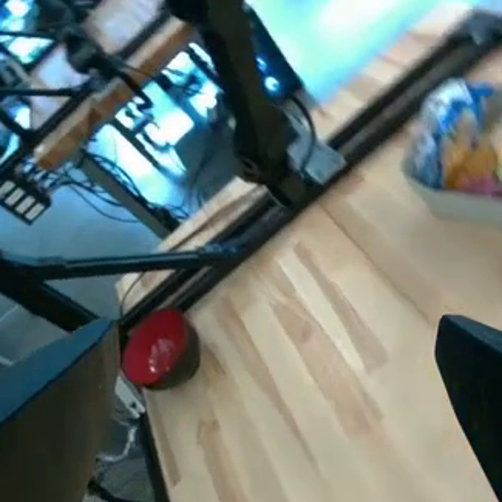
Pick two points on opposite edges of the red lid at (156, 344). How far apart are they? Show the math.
Real size: about 11.3 cm
Opposite edges: (125, 376), (184, 317)
Size in pixels = sqrt((184 - 125)^2 + (376 - 317)^2) = 83 px
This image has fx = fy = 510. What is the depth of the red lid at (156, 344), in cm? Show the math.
Distance from the camera = focal length * real size / size in pixels = 510 * 11.3 / 83 = 69.4 cm
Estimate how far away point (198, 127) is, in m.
2.65
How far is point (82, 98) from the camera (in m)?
1.65
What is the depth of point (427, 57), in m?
0.75
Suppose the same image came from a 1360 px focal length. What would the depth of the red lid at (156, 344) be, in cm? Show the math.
Distance from the camera = focal length * real size / size in pixels = 1360 * 11.3 / 83 = 185.2 cm
